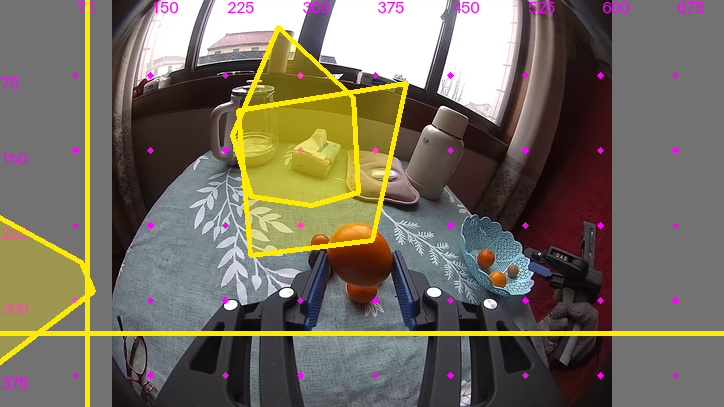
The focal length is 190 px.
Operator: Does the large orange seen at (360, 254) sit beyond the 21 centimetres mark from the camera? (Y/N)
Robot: N
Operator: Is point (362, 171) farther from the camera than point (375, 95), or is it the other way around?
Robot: point (375, 95)
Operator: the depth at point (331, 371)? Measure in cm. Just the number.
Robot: 14.6
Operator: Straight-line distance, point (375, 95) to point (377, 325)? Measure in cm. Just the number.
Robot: 63.5
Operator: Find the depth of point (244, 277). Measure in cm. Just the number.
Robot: 20.5
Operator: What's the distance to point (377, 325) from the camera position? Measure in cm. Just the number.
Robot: 20.6
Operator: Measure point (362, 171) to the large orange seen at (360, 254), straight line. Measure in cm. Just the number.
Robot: 36.9
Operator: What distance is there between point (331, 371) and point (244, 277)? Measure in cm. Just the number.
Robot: 15.6
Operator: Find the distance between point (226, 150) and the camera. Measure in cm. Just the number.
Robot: 35.9
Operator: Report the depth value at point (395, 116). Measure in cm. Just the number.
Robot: 62.7
